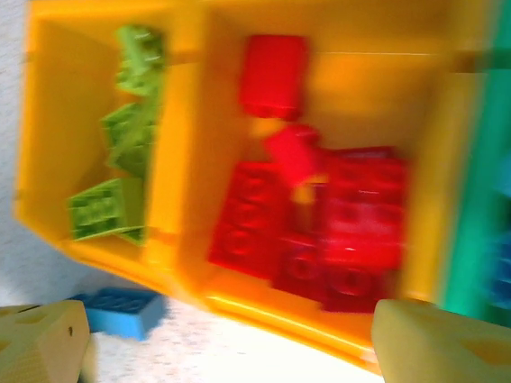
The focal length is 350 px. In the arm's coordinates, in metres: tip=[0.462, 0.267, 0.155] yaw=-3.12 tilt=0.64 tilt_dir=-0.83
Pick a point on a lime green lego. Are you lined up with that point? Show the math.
Lime green lego: pixel (109, 207)
Spot straight below the gripper: (315, 252)
Offset right in the image ≈ -0.127 m
Offset up in the image ≈ 0.024 m
Image right, in the arm's axes = (cos(yaw), sin(yaw)) = (cos(-3.12), sin(-3.12)) = (-1.000, -0.022)
Image up, in the arm's axes = (-sin(yaw), cos(yaw)) = (0.022, -1.000)
Move = offset right × image right + offset up × image up = -0.127 × (-1.000, -0.022) + 0.024 × (0.022, -1.000) = (0.128, -0.021) m
Goal = tip + move = (0.462, 0.267) + (0.128, -0.021) = (0.590, 0.246) m
Distance to move = √(0.128² + (-0.021)²) = 0.130 m
Lined up (within 0.02 m)? 0.130 ≥ 0.02, so no
